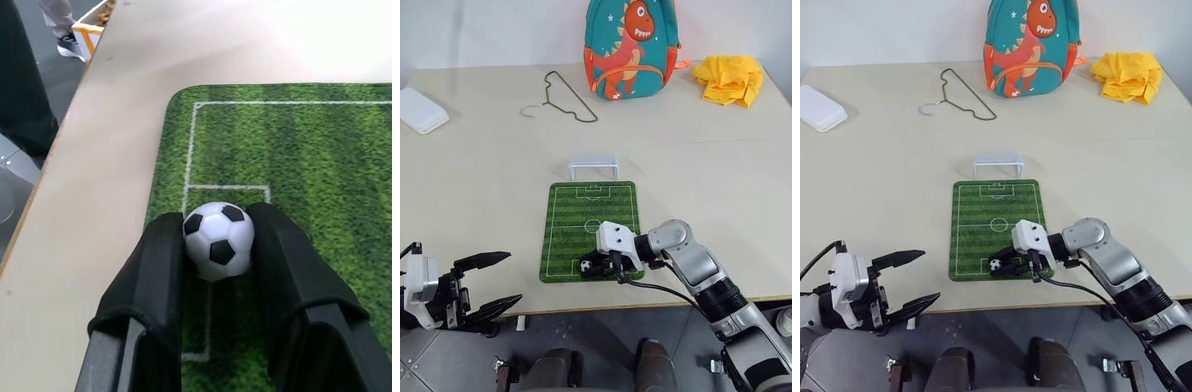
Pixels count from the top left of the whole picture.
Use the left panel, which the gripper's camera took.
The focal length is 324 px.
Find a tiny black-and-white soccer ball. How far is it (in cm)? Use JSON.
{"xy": [219, 241], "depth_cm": 8.0}
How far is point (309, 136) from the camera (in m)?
0.126
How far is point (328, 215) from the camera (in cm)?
10.7
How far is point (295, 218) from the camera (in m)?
0.106
